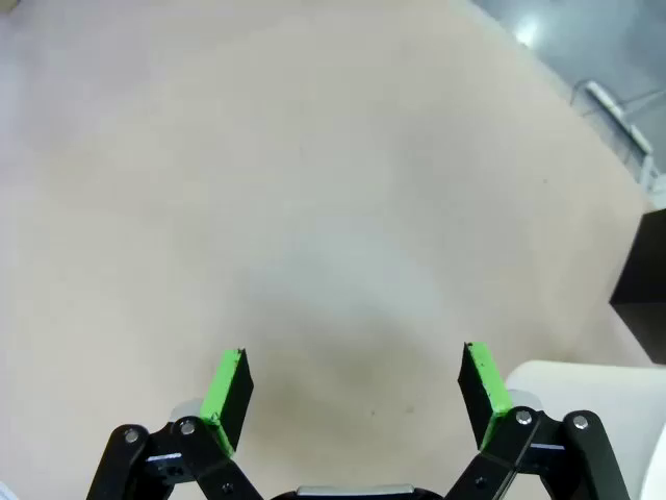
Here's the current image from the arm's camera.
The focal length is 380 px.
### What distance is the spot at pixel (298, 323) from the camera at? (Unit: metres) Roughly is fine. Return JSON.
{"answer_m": 0.25}

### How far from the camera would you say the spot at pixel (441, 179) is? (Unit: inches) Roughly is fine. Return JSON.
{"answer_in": 11}

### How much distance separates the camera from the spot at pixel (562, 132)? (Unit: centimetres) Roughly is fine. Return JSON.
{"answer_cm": 29}

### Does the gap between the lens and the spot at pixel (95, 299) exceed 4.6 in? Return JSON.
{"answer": true}

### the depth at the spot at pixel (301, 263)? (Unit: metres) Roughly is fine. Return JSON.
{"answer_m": 0.25}

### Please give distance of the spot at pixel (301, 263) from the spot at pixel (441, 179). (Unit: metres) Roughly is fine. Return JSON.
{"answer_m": 0.12}

